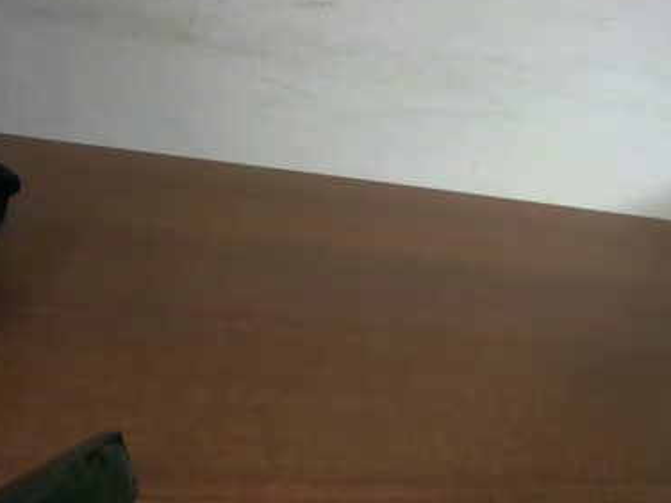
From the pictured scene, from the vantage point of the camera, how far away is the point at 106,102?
23.81 inches

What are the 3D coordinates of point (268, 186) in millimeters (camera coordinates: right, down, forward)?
(-64, -64, 590)

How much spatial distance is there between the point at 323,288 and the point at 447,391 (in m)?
0.131

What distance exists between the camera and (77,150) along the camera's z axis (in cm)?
60.9

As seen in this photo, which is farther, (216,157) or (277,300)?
(216,157)

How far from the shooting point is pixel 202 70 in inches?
22.97

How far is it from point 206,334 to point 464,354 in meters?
0.172

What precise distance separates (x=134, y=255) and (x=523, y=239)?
13.58 inches

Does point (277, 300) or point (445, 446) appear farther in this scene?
point (277, 300)

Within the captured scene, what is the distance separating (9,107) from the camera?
614 mm

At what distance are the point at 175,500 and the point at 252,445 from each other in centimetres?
4.6

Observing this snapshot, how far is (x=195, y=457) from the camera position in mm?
305

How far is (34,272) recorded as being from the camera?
43.1 centimetres

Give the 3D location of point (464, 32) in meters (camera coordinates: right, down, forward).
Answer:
(0.125, -0.212, 0.548)

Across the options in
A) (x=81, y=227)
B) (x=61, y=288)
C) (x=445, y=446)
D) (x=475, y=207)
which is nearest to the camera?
(x=445, y=446)

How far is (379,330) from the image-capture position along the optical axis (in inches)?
16.05

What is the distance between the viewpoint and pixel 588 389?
1.214 feet
